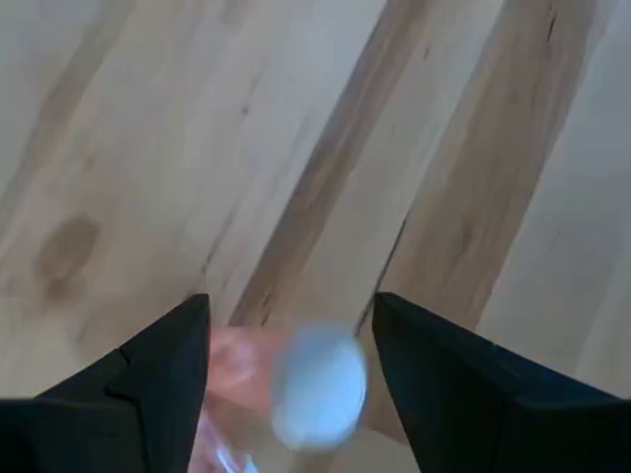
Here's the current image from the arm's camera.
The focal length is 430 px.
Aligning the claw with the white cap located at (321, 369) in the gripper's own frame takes 1.3 cm right and 4.7 cm down.
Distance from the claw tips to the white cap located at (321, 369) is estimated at 6.0 cm.
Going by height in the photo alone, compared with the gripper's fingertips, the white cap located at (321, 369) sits lower.
